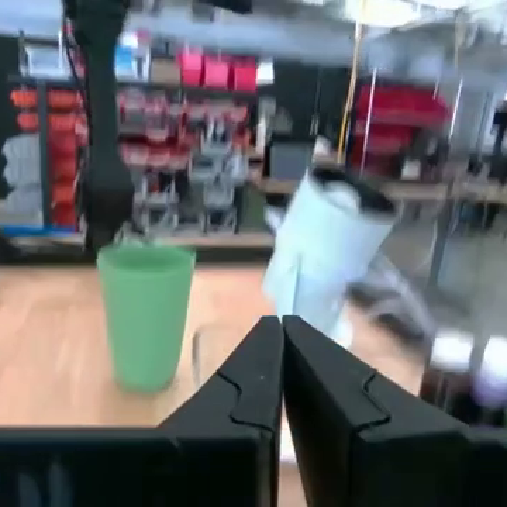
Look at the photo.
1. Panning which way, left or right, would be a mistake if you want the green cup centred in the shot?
right
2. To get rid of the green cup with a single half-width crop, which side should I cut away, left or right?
left
